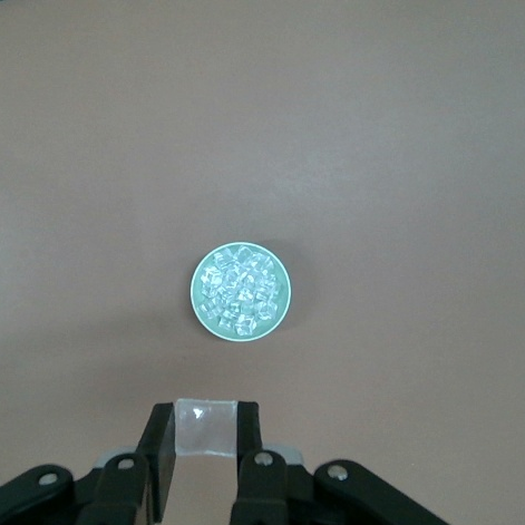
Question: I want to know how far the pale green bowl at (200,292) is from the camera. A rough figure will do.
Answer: about 0.60 m

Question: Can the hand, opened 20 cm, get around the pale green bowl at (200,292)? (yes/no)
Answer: yes

